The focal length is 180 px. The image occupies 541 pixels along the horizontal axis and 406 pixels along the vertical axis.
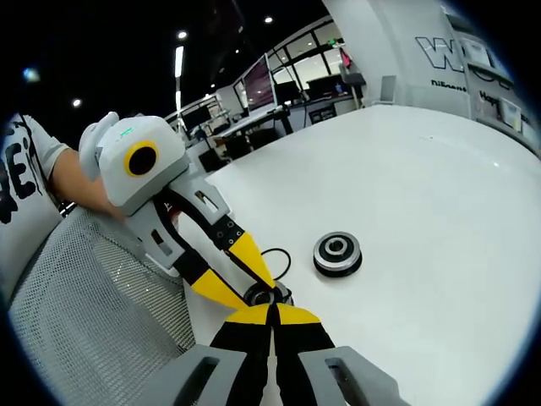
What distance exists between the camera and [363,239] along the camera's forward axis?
165mm

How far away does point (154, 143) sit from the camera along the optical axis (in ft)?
0.324

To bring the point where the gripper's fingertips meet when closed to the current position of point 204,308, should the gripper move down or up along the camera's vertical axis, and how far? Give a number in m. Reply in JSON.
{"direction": "down", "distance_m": 0.035}

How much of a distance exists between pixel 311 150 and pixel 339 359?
44.2cm

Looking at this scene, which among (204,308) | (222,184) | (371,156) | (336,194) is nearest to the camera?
(204,308)

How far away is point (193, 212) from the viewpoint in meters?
0.147

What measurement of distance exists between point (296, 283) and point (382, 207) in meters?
0.136

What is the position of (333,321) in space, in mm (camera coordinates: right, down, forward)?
(47, 80, 114)

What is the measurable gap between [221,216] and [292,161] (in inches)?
11.69

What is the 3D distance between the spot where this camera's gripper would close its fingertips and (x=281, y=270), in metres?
0.048

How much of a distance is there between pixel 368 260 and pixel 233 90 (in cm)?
594.4

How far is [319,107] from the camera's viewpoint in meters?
1.803

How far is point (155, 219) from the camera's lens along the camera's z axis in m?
0.126

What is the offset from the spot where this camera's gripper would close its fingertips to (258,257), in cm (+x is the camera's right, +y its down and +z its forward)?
(-1.5, -3.0, 1.0)

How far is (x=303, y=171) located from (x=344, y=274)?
241 mm

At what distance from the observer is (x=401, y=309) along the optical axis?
0.097 meters

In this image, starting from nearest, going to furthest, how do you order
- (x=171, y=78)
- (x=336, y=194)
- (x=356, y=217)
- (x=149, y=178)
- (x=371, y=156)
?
(x=149, y=178) < (x=356, y=217) < (x=336, y=194) < (x=371, y=156) < (x=171, y=78)

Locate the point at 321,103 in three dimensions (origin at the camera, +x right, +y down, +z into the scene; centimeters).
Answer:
(59.2, -134.9, 177.6)

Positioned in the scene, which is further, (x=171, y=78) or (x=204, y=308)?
(x=171, y=78)

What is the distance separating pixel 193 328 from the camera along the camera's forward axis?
144mm

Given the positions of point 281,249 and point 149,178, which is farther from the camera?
point 281,249

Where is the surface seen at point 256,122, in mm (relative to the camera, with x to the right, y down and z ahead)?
(-60, -363, 621)

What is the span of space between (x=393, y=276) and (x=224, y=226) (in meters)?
0.148

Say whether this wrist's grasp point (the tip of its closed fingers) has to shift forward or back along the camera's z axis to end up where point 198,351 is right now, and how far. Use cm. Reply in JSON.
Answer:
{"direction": "back", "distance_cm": 7.4}

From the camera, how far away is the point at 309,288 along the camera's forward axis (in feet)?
0.479

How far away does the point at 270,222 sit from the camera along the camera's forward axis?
0.240 metres

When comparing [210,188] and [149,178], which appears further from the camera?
[210,188]
